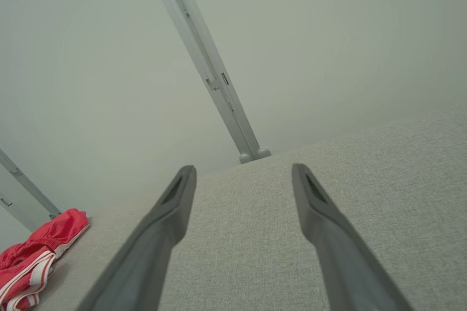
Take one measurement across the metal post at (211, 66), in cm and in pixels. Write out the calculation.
Physical size ~ 7.3 cm
Edges: (199, 72), (222, 61)
Size in the image = sqrt((222 - 199)**2 + (72 - 61)**2) = 25 px
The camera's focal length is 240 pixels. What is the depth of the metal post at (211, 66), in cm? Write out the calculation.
Distance from the camera = focal length * physical size / size in the image = 240 * 7.3 / 25 = 70.1 cm
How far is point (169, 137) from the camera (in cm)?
82.2
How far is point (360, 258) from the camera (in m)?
0.066
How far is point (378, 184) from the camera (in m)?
0.280
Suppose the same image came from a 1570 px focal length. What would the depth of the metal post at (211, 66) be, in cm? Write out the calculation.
Distance from the camera = focal length * physical size / size in the image = 1570 * 7.3 / 25 = 458.4 cm
